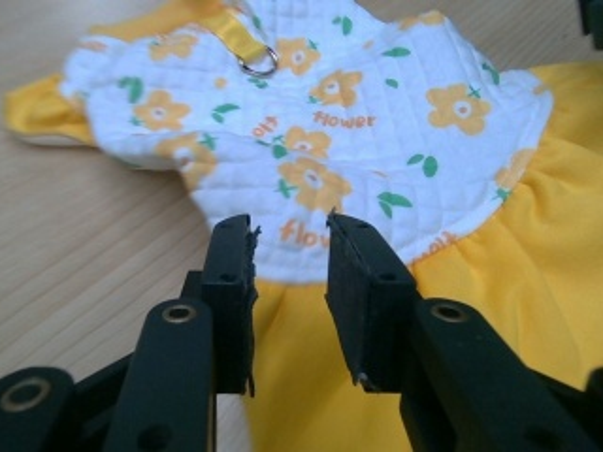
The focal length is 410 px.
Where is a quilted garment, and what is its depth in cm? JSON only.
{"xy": [385, 132], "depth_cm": 19.3}
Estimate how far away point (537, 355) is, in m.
0.139
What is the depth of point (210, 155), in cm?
15.6
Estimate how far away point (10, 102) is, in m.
0.225
